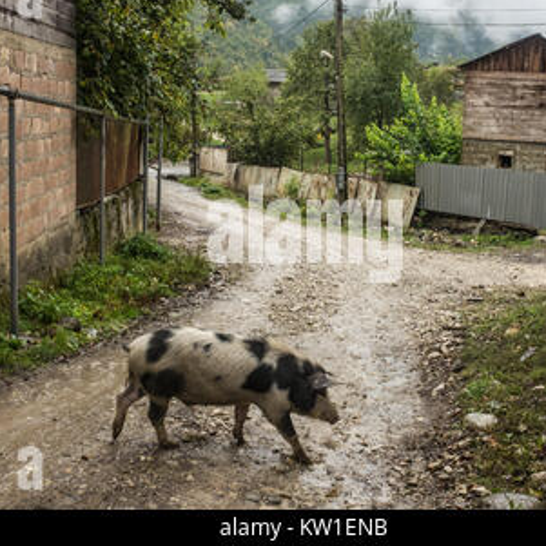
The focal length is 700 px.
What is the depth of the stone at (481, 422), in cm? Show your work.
Endpoints: (464, 419), (497, 423)
Real span ≈ 26.8 cm
Span in pixels = √((497 − 464)² + (423 − 419)²) = 33 px
Distance from the camera = focal length × real span ÷ span in pixels = 700 × 26.8 ÷ 33 = 568.5 cm
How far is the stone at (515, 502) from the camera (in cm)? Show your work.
Endpoints: (483, 501), (540, 501)
Real span ≈ 34.9 cm
Span in pixels = 540 − 483 = 57 px
Distance from the camera = focal length × real span ÷ span in pixels = 700 × 34.9 ÷ 57 = 428.6 cm
